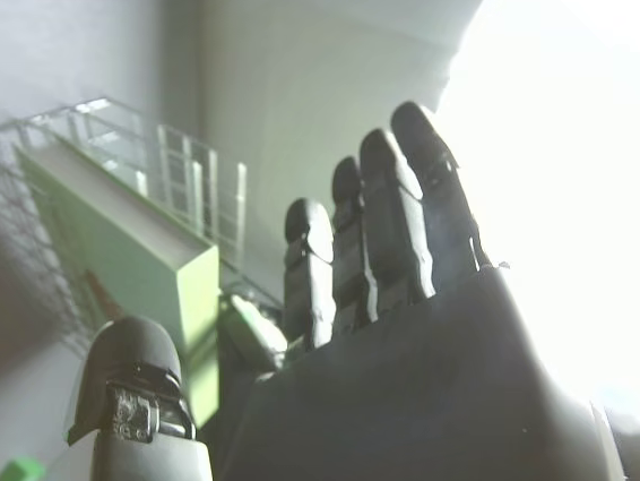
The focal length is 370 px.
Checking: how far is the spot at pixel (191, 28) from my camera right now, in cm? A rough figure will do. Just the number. 40
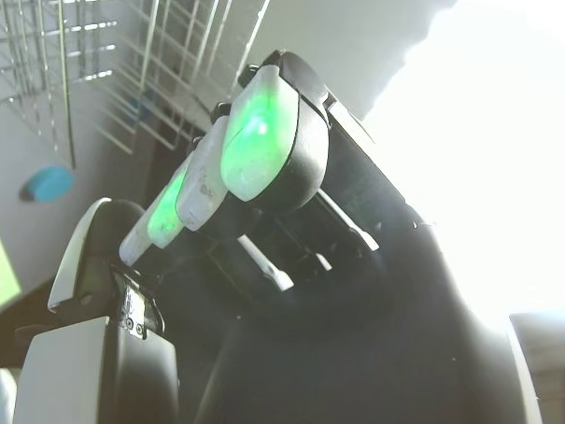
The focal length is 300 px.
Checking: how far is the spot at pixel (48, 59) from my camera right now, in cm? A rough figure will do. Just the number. 30
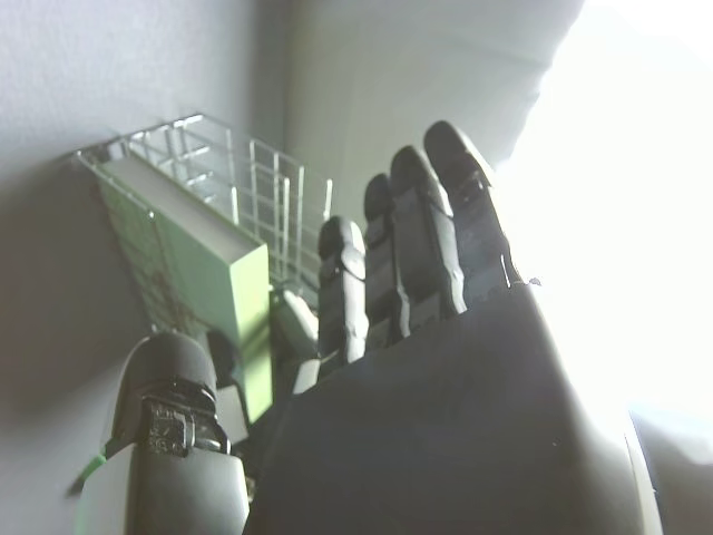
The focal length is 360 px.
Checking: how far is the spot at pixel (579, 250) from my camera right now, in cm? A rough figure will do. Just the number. 44
